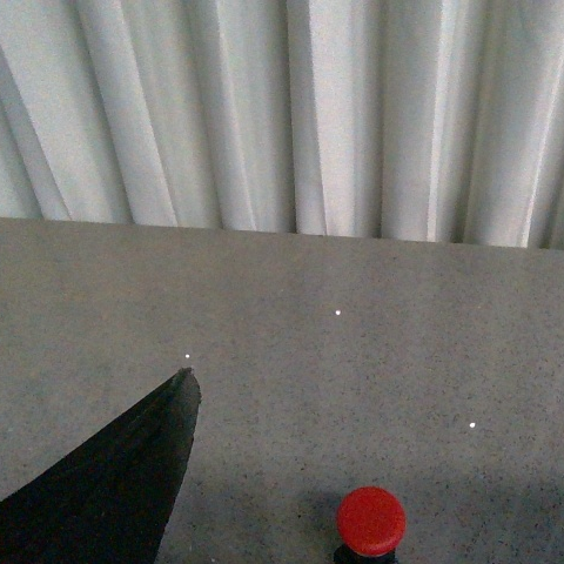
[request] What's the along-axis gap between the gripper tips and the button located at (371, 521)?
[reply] approx. 7.7 cm
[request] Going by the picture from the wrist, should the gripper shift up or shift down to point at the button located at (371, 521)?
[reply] down
